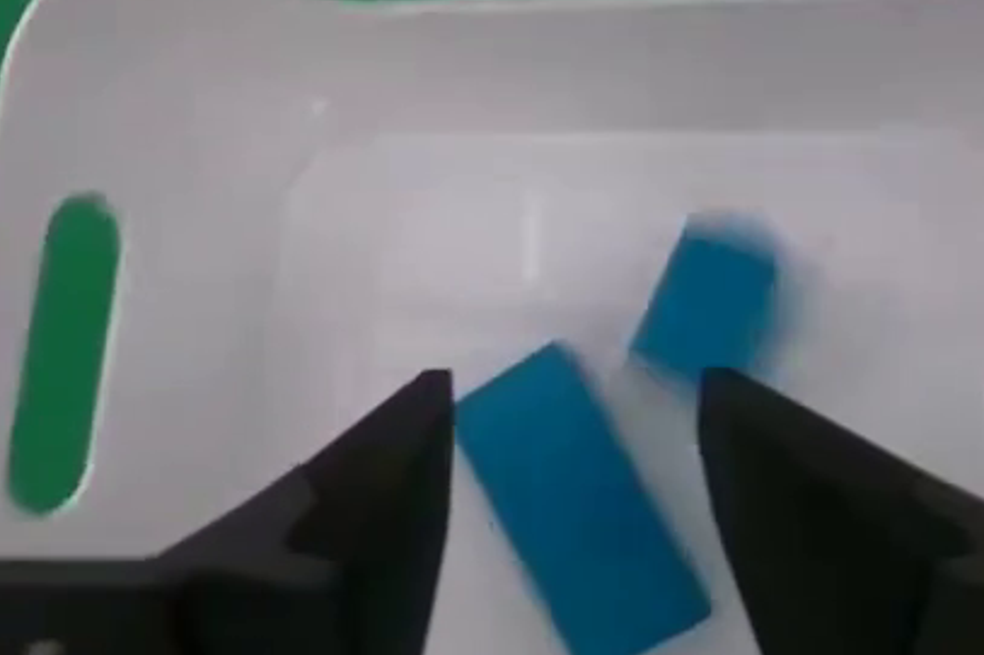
the blue cube near (709, 298) approach-axis distance ahead of gripper ... 0.04 meters
claw alignment to the white tray near (158, 95) ... left 0.08 meters, then up 0.03 meters
tip-to-blue bar near (579, 516) offset ... right 0.00 meters, then down 0.04 meters, then forward 0.03 meters
sideways offset of the blue cube near (709, 298) from fingertips ... right 0.03 meters
camera depth of the white tray near (158, 95) ... 0.15 meters
